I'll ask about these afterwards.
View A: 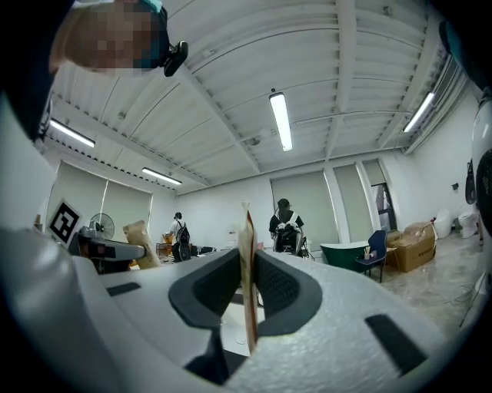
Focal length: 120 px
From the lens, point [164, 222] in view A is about 4.1 m away.
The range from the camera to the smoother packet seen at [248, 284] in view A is 0.1 m.
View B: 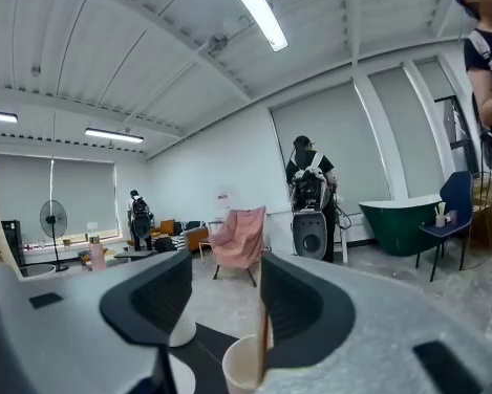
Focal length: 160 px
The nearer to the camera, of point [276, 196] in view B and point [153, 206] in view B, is point [276, 196] in view B.
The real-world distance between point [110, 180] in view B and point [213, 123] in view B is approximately 3.5 m.
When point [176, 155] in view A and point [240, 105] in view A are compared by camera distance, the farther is point [176, 155] in view A.
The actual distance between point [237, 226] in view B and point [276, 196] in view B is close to 0.9 m.
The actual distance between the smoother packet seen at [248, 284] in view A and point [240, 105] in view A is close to 2.1 m.
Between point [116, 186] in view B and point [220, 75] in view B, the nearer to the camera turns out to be point [220, 75] in view B.
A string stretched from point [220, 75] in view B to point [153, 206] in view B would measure 4.2 m.
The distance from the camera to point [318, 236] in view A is 2.6 m.
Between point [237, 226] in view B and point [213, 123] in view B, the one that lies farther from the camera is point [213, 123] in view B.
